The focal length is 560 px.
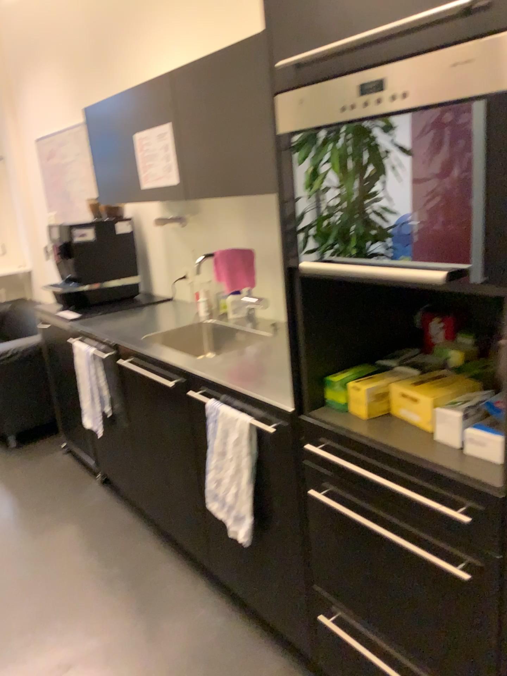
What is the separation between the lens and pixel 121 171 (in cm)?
250

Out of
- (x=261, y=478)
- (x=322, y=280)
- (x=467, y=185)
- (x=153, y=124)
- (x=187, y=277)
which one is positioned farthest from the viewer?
(x=187, y=277)

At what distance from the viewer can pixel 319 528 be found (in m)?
1.50

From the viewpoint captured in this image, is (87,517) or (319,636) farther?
(87,517)

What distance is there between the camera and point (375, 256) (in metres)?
1.12

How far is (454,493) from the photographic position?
1.08 meters

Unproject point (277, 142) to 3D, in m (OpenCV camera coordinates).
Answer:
(0.07, -0.55, 1.64)

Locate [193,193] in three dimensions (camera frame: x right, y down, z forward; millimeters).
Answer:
(-218, -505, 2055)

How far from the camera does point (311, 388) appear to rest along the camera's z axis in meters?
1.42

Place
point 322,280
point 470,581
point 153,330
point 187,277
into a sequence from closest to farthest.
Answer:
point 470,581 < point 322,280 < point 153,330 < point 187,277

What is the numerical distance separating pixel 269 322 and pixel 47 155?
2.69 m

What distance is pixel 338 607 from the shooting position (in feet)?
5.00

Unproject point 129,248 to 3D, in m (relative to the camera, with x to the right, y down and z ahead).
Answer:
(-0.67, -0.45, 3.07)

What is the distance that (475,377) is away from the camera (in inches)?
50.1

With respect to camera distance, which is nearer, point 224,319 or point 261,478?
point 261,478

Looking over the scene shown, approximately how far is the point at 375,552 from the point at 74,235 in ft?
7.47

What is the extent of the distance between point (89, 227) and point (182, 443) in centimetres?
146

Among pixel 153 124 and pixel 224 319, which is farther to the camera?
pixel 224 319

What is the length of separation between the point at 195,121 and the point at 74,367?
1299mm

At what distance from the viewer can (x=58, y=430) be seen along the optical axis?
3.49m

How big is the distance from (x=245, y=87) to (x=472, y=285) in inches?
42.4

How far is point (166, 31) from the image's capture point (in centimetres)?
265

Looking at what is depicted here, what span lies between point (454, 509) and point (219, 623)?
1192 mm
